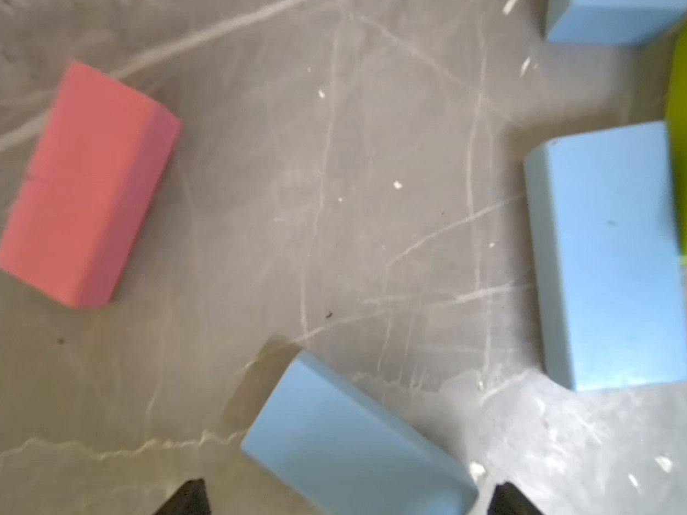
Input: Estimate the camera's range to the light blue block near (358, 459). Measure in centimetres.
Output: 9.6 cm
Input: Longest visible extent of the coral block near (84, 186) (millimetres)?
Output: 57 mm
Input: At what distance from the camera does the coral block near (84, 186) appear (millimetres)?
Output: 100 mm
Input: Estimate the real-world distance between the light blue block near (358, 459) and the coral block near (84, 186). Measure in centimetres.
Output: 10.1 cm
